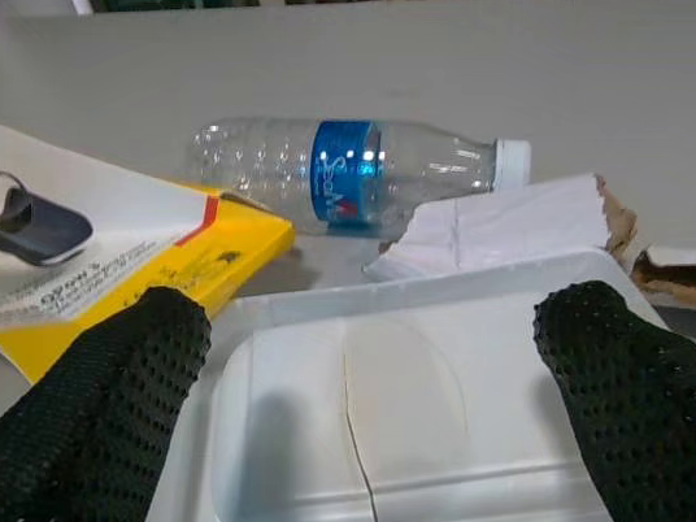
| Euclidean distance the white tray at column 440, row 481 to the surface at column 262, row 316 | 8.1 centimeters |
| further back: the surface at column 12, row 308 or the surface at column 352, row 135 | the surface at column 352, row 135 |
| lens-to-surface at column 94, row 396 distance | 6.3 centimeters |
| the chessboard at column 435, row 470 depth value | no chessboard in view |
